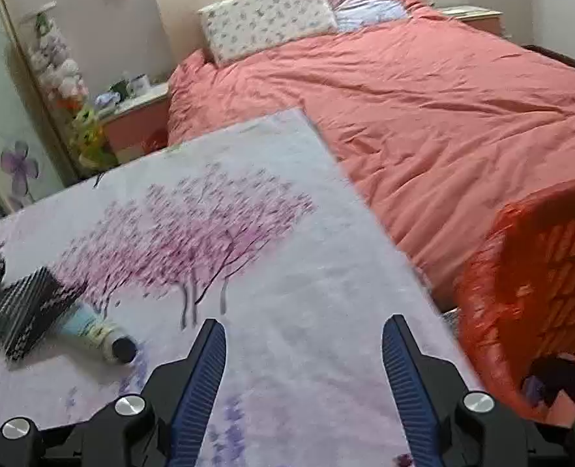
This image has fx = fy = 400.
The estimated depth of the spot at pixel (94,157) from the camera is 204.7 cm.
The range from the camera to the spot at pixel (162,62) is 203.4 cm.
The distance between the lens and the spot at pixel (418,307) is 20.7 cm.
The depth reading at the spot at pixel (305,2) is 179.9 cm.
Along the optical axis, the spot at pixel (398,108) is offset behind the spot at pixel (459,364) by 84.6 cm.
